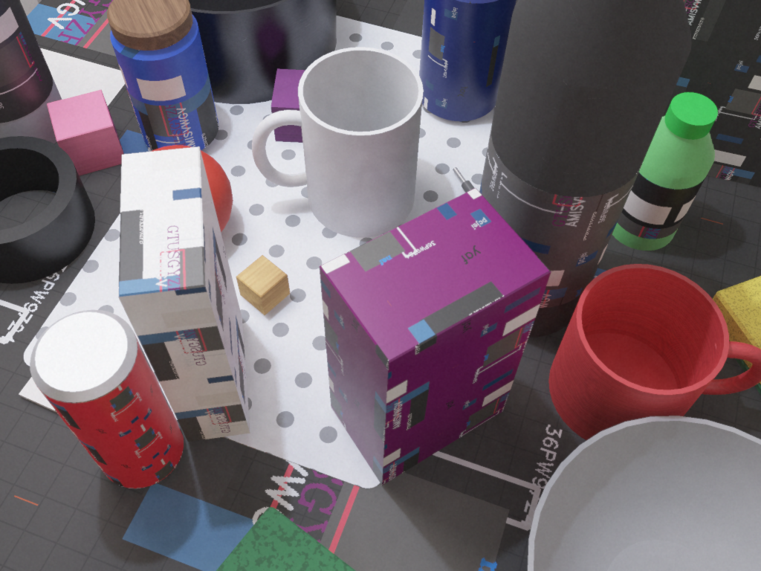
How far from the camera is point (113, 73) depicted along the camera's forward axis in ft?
2.313

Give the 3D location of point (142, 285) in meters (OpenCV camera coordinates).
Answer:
(-0.111, 0.000, 0.375)

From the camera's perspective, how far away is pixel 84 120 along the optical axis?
0.616 m

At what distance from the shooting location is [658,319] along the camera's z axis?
53.3cm

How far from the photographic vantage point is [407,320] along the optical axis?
37.8 centimetres

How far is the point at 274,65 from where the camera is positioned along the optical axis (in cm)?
65.8

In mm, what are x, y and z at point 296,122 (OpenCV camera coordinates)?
(-58, -112, 550)

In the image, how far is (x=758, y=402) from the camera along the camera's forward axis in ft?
1.778

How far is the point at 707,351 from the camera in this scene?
49.5 centimetres

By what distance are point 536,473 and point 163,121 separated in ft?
1.225

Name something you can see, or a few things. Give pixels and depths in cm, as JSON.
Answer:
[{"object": "can", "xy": [108, 396], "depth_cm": 39.8}, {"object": "block", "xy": [86, 131], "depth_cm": 60.9}]

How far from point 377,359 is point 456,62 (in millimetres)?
323

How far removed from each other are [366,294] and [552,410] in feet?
0.687

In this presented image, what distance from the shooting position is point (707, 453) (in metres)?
0.474

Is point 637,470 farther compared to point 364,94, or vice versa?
point 364,94

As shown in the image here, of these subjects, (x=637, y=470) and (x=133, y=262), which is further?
(x=637, y=470)

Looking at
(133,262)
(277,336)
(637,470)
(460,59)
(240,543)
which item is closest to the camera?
(133,262)

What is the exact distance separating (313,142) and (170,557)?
27.9 centimetres
